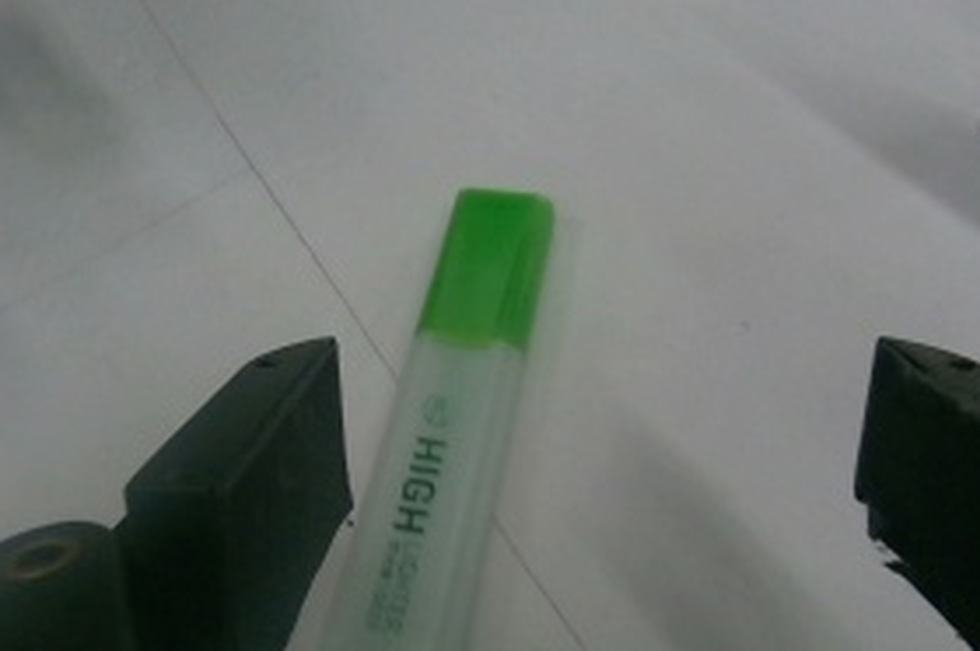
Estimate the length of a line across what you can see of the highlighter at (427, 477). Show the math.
Real size: about 2.3 cm
Edges: (379, 466), (494, 494)
Size in the image = sqrt((494 - 379)^2 + (494 - 466)^2) = 118 px
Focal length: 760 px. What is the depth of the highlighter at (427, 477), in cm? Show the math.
Depth = focal length * real size / size in the image = 760 * 2.3 / 118 = 14.8 cm
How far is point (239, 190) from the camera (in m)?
0.202
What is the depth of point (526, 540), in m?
0.150
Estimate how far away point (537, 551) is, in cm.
14.9
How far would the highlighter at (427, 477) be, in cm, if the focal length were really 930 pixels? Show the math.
Depth = focal length * real size / size in the image = 930 * 2.3 / 118 = 18.1 cm
